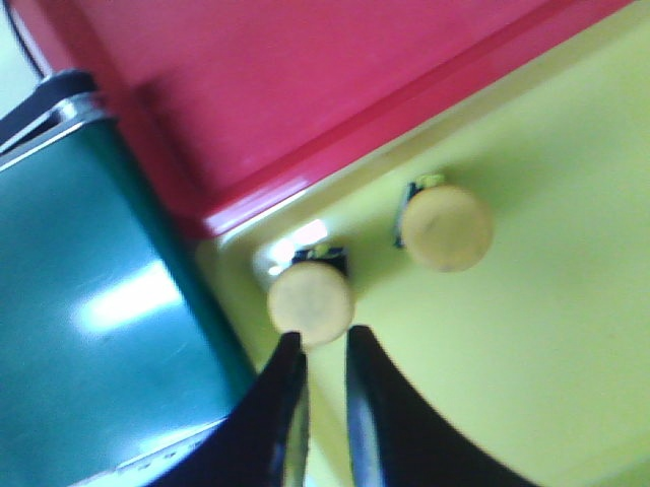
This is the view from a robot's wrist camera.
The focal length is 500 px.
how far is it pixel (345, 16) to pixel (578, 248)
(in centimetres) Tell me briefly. The distance is about 18.2 cm.
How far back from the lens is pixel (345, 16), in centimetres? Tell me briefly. Pixel (345, 16) sits about 27.9 cm away.
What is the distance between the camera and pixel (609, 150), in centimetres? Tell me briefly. 27.4 cm, roughly.
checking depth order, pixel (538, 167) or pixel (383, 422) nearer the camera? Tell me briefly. Closer: pixel (383, 422)
